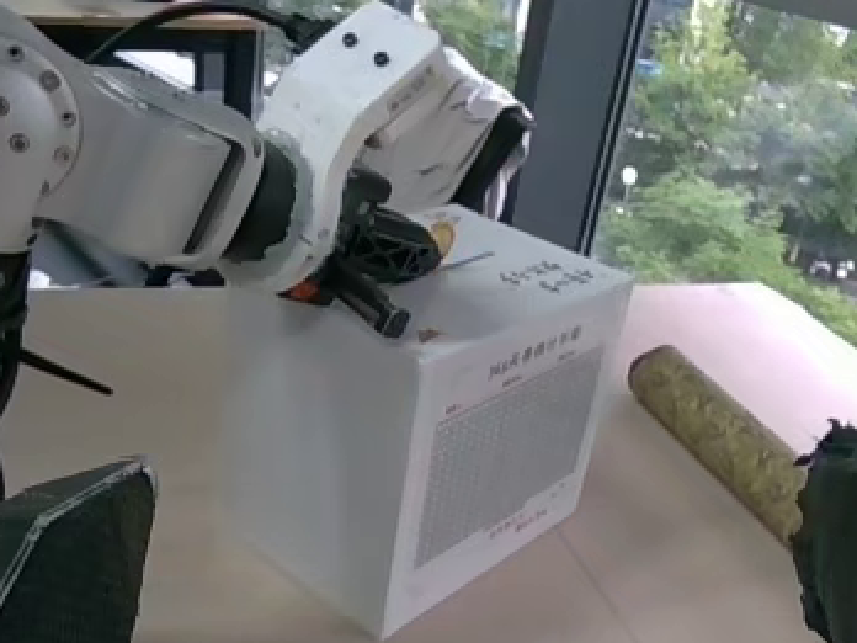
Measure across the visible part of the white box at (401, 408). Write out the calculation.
Real size ≈ 20.2 cm
Opposite edges: (350, 614), (451, 210)
Size in pixels = √((451 - 350)² + (614 - 210)²) = 416 px
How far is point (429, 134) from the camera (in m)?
0.416
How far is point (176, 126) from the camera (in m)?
0.297
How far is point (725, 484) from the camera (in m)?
0.581
